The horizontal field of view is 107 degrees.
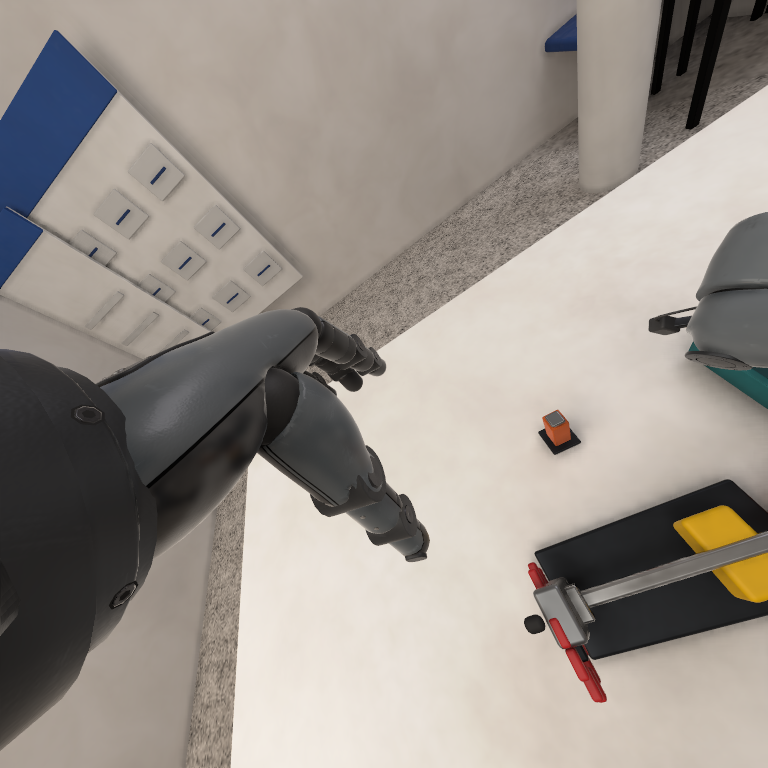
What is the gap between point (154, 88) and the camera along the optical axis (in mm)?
1473

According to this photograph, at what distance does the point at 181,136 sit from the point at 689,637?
266.9cm

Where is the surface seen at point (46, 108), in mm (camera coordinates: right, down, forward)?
(-1604, -1309, 1326)

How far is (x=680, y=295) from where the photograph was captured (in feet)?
1.701

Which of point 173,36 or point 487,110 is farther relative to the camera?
point 487,110

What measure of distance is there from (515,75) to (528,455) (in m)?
2.554

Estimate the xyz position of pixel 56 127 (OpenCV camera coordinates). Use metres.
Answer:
(-1.613, -1.264, 1.374)

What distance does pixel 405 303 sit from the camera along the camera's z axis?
2126mm

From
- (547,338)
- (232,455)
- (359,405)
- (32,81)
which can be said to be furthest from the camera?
(32,81)

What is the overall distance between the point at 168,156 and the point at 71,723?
274.1 cm

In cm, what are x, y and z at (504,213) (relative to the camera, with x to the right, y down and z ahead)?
(86.6, -122.5, 200.4)

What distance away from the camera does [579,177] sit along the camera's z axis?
170.0 centimetres

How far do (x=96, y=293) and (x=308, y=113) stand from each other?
182.5 centimetres

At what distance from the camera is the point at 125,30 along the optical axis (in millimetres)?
1327

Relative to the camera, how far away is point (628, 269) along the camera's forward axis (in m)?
0.591

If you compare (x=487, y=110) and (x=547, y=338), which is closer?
(x=547, y=338)

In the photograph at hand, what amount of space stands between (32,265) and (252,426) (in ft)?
9.069

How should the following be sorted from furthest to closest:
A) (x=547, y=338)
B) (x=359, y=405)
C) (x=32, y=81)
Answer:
1. (x=32, y=81)
2. (x=359, y=405)
3. (x=547, y=338)

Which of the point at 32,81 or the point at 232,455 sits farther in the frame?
the point at 32,81

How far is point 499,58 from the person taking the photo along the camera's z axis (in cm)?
173.0

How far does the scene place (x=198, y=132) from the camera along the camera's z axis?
1.629m

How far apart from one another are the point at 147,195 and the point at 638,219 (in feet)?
7.681

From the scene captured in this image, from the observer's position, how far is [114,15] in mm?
1292
